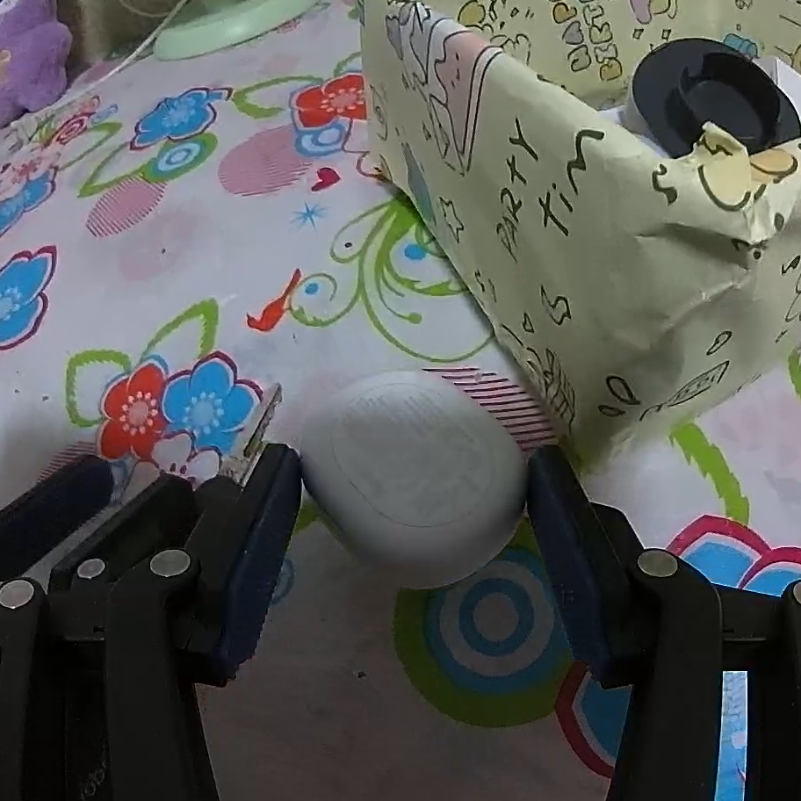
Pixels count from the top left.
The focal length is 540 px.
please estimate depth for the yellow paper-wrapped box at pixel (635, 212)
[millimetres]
The depth is 73 millimetres.
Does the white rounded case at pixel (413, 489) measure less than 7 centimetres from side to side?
yes
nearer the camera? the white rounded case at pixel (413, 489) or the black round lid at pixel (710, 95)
Going with the white rounded case.
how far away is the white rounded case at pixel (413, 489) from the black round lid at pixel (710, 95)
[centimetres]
Close to 16.3 centimetres.
